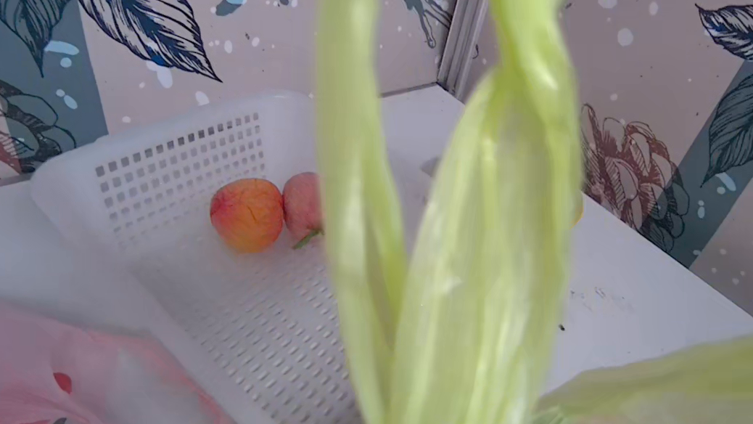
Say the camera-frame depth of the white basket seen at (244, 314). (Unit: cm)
about 43.4 cm
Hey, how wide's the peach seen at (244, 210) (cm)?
about 6.4 cm
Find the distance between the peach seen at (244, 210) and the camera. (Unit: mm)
about 448 mm
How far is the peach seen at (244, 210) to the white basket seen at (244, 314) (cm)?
about 8.6 cm
